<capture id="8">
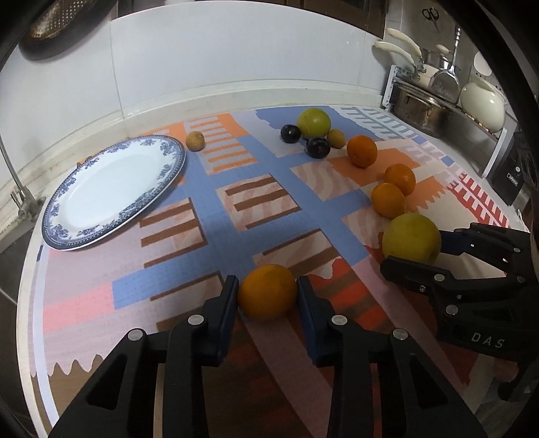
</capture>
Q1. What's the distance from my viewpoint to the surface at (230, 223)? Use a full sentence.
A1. The estimated depth of the surface at (230, 223) from the camera is 0.168 meters.

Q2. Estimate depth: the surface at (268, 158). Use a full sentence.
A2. From the lens, the surface at (268, 158) is about 0.239 meters away.

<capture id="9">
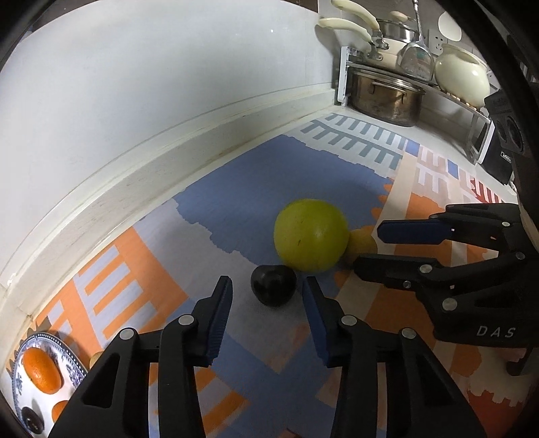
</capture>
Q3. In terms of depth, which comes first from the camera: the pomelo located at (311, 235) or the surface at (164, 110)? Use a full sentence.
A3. Out of the pomelo located at (311, 235) and the surface at (164, 110), closest to the camera is the pomelo located at (311, 235).

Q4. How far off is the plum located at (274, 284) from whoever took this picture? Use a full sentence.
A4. Along the camera's viewing axis, the plum located at (274, 284) is 0.117 meters out.

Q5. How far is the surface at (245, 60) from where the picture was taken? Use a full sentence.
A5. Measured from the camera, the surface at (245, 60) is 0.219 meters away.

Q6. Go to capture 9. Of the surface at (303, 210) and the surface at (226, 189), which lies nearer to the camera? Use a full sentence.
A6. Depth-wise, of the surface at (303, 210) and the surface at (226, 189), the nearer is the surface at (303, 210).

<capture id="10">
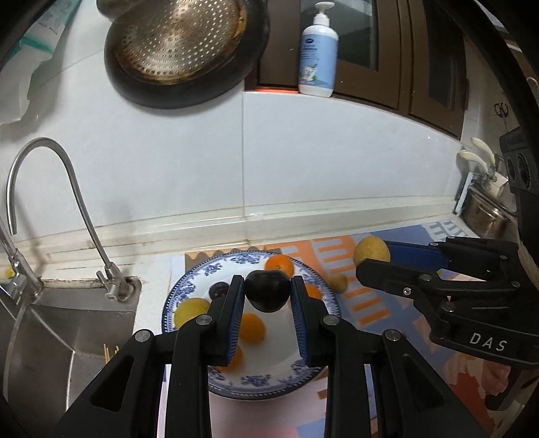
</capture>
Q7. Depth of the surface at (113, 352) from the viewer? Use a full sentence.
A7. From the viewpoint of this photo, the surface at (113, 352) is 0.178 meters away.

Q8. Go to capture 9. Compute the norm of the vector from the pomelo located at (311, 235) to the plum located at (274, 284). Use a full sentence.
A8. Measured point to point, the pomelo located at (311, 235) and the plum located at (274, 284) are 0.036 meters apart.

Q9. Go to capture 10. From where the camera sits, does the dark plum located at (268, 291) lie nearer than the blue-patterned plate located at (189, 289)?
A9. Yes

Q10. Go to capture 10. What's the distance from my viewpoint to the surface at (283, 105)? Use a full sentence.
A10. The z-distance from the camera to the surface at (283, 105) is 0.262 meters.

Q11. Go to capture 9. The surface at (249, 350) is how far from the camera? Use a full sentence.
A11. Measured from the camera, the surface at (249, 350) is 0.109 meters away.

